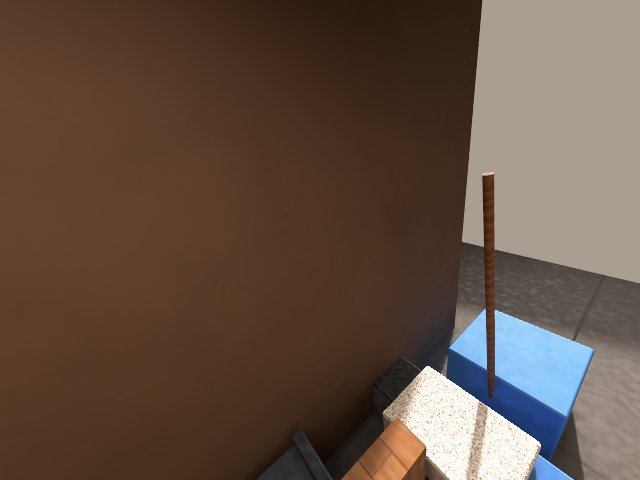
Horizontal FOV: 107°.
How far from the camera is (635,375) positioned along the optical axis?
5.163 feet

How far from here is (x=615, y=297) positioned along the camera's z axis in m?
2.169

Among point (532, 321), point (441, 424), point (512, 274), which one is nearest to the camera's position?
point (441, 424)

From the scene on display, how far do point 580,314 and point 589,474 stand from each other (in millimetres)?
1350

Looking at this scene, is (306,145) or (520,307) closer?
(306,145)

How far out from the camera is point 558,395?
1.121 m

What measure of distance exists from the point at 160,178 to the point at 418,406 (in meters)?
1.297

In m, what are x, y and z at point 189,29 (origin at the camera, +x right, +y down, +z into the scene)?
(-0.321, -0.518, 0.589)

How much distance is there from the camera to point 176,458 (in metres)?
0.846

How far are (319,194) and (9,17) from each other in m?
0.788

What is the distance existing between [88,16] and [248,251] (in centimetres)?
63.9

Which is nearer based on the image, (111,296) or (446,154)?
(111,296)

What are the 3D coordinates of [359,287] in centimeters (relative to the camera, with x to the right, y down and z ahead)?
(20.1, 24.2, 121.9)

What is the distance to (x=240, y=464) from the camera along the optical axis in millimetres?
1031

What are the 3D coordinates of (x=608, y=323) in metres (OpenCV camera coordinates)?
(2.344, 0.678, 1.945)

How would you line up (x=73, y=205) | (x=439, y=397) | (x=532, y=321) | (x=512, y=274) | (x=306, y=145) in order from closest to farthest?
(x=73, y=205) < (x=306, y=145) < (x=439, y=397) < (x=532, y=321) < (x=512, y=274)

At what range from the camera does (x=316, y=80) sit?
816 millimetres

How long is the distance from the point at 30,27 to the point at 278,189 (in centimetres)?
59.7

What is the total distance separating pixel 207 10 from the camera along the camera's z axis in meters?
0.601

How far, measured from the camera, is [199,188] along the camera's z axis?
2.250 ft

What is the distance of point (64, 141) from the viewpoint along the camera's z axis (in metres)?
0.513

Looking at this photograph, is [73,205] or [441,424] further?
[441,424]

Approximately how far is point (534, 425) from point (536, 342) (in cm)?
42.9
